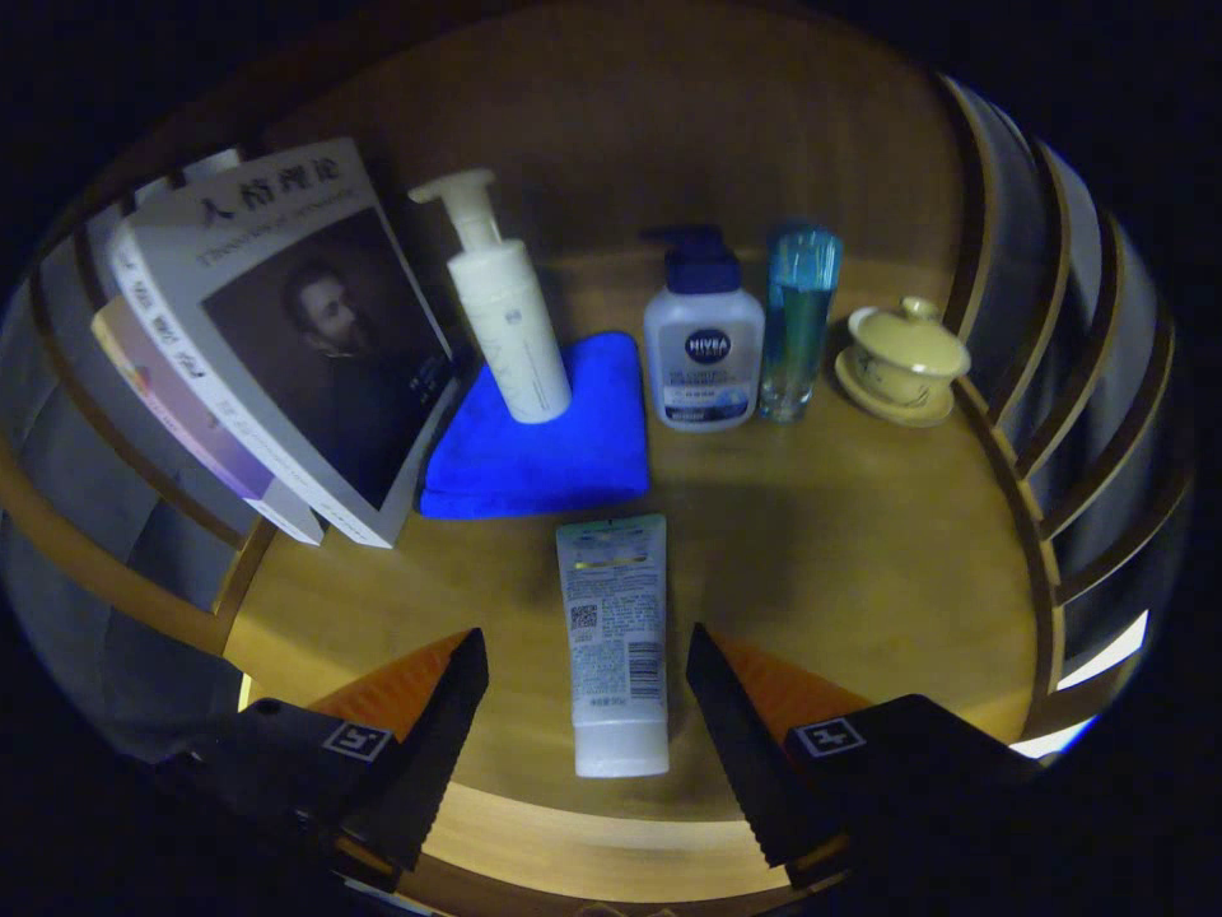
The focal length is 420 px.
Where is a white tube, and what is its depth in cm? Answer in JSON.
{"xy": [614, 552], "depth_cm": 18.9}
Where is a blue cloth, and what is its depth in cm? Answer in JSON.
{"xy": [512, 469], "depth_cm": 22.8}
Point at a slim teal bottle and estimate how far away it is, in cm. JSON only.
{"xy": [806, 250], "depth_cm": 13.6}
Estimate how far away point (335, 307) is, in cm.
17.3
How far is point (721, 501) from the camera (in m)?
0.22
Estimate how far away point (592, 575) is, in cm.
18.2
